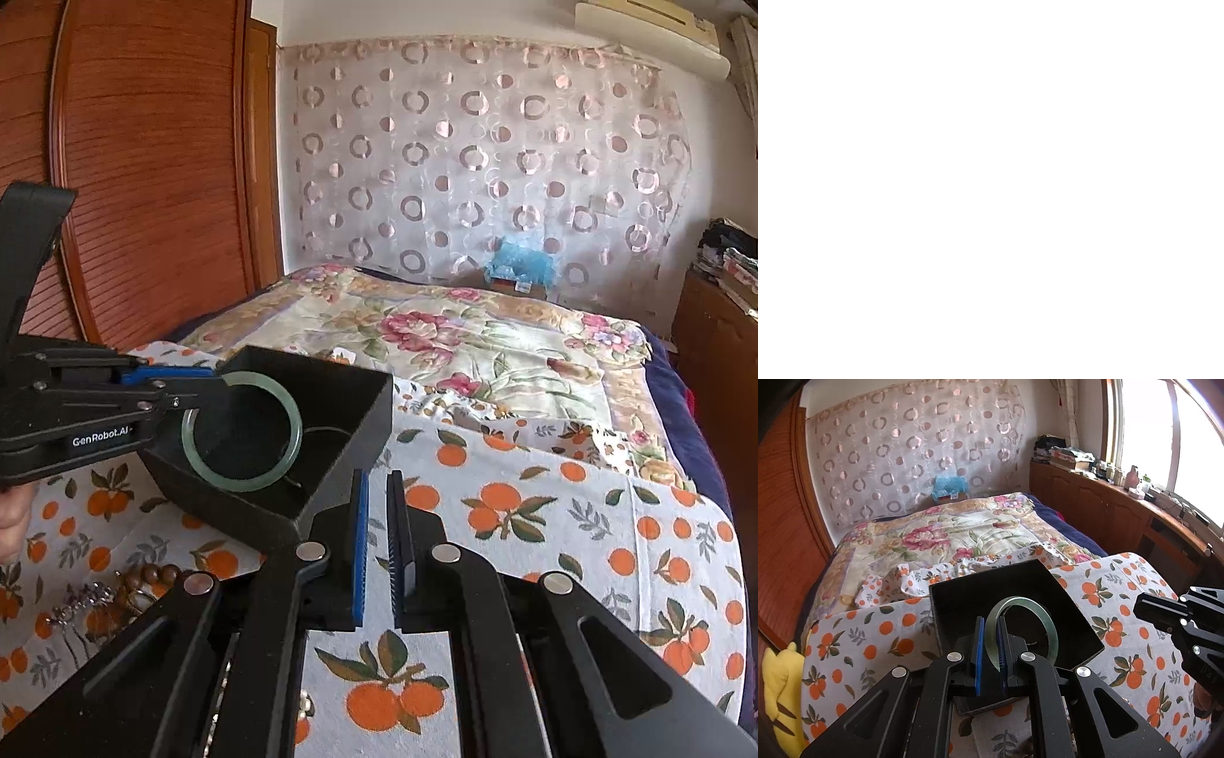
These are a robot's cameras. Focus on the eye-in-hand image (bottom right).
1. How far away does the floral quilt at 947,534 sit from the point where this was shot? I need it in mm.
Approximately 922 mm.
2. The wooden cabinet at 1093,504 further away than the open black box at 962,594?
Yes.
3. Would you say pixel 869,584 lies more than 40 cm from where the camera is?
Yes.
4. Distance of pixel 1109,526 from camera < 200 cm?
Yes.
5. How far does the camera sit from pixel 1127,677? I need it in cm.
Approximately 14.0 cm.
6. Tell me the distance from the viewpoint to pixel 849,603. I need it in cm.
Approximately 52.3 cm.
